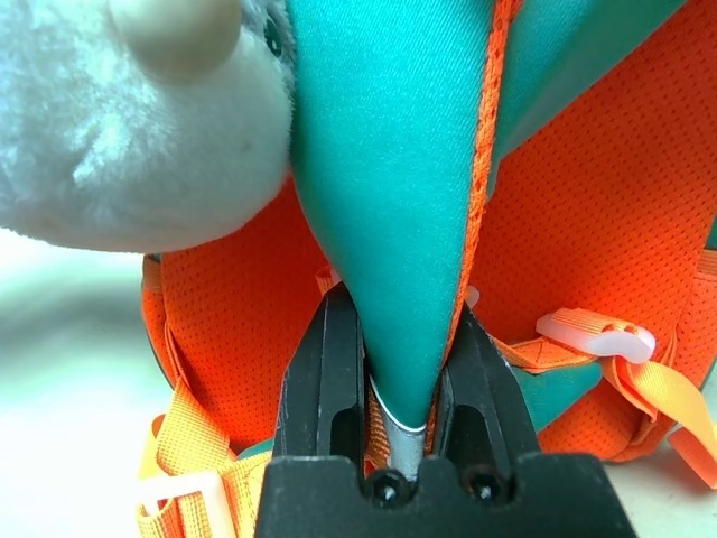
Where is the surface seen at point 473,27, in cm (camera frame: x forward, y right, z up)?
(6.6, 1.8, 3.6)

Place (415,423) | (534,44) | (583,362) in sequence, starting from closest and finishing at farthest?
(534,44) < (415,423) < (583,362)

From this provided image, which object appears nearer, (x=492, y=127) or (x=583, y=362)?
(x=492, y=127)

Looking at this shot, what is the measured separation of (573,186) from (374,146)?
0.266 ft

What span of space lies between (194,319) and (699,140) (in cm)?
15.8

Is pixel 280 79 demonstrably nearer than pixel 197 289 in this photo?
Yes

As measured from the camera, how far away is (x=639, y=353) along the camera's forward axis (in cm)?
12.9

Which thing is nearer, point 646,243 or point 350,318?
point 350,318

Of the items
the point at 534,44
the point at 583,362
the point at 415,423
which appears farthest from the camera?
the point at 583,362

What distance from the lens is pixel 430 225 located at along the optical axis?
0.249ft

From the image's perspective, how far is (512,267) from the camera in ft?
0.46

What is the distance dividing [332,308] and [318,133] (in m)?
0.04

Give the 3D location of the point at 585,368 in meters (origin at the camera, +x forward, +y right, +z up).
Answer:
(0.134, 0.072, -0.031)

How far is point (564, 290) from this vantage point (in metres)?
0.15

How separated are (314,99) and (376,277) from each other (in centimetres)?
3.4

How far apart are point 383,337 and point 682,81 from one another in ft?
0.34

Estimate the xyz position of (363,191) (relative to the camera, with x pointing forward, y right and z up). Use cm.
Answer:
(7.8, 0.2, 1.4)

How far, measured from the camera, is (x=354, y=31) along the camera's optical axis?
0.07 m

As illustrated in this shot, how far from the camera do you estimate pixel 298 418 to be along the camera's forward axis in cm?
7.5

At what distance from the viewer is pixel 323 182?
0.08 meters

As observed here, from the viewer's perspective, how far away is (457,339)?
0.09 metres

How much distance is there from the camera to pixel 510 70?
0.223ft
